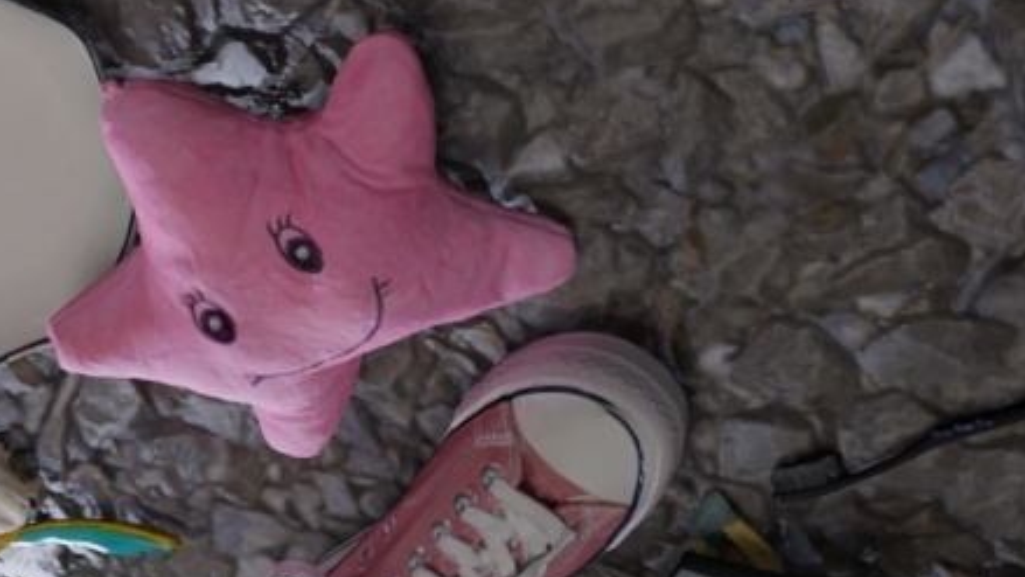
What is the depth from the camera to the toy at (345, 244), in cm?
79.1
